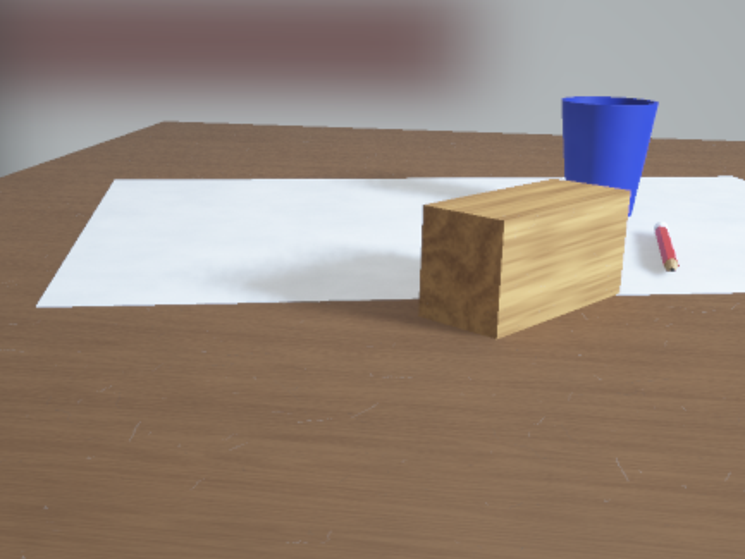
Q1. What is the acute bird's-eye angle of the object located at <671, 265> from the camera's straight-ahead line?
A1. 12 degrees

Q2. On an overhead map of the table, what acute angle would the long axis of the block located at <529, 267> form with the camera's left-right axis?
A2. 47 degrees

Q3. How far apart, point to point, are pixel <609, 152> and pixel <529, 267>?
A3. 0.298m

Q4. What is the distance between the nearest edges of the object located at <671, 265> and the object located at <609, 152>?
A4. 0.054m

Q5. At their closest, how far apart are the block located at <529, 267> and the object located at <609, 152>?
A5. 0.182m

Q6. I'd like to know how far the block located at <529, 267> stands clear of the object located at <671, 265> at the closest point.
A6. 0.053m

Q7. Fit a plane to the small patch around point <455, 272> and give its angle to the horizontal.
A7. 90 degrees

